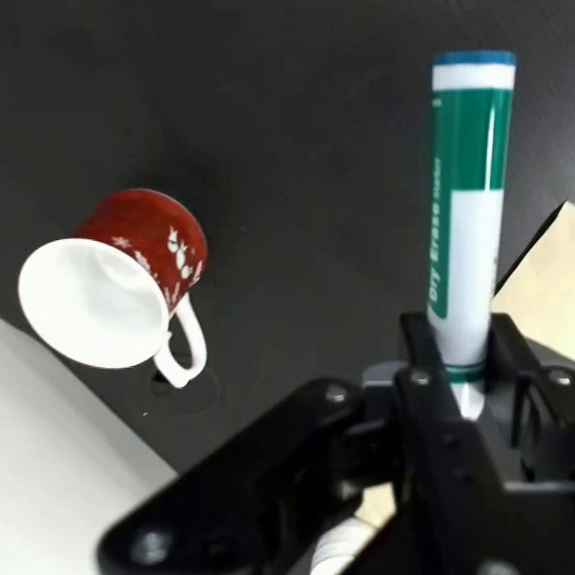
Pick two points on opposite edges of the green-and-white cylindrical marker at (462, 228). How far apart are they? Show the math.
Real size ≈ 1.7 cm
Edges: (431, 226), (500, 232)
Size in the image = sqrt((500 - 431)^2 + (232 - 226)^2) = 69 px
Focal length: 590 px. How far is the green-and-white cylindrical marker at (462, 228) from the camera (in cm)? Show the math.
Distance from the camera = focal length * real size / size in the image = 590 * 1.7 / 69 = 14.5 cm
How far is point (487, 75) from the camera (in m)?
0.13
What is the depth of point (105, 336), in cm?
39.1
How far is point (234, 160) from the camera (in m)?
0.41
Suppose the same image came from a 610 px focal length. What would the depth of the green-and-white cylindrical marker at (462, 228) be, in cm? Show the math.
Distance from the camera = focal length * real size / size in the image = 610 * 1.7 / 69 = 15.0 cm
